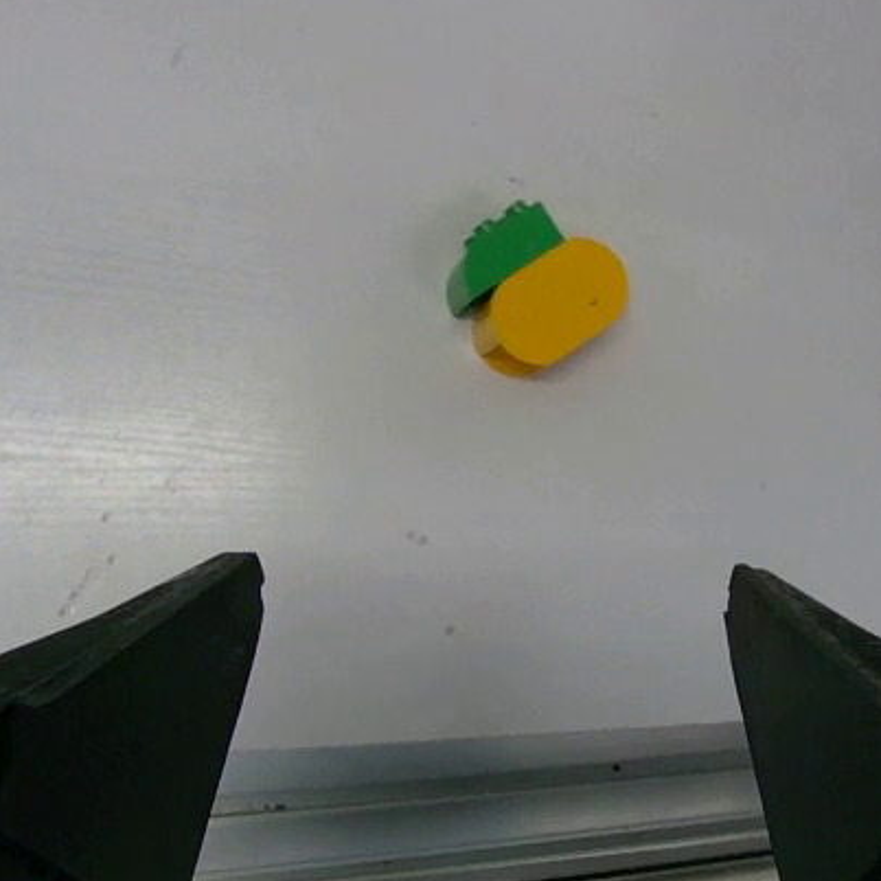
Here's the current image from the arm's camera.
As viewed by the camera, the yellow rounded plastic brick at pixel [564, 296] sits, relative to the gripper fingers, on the right.
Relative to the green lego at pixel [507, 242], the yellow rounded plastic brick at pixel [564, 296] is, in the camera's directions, 2 centimetres right, 2 centimetres down and 1 centimetre forward.
